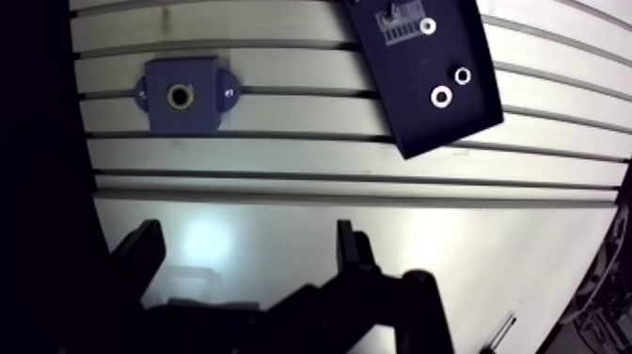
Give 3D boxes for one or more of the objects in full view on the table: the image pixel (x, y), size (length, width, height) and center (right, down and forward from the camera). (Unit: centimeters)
purple block: [186, 95], [11.4, 7.6, 2.7], [-13.6, -8.6, 35.0] cm

